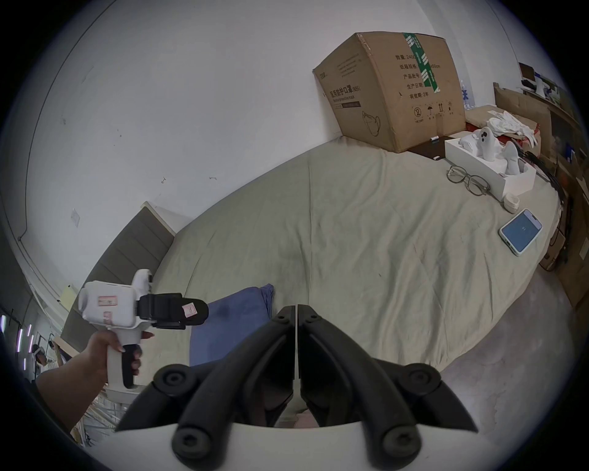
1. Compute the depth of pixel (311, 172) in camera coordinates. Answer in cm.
74.5
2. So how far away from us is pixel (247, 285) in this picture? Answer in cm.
41.5
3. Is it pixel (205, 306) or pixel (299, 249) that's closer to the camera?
pixel (205, 306)
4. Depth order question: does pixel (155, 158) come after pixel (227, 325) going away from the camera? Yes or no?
Yes
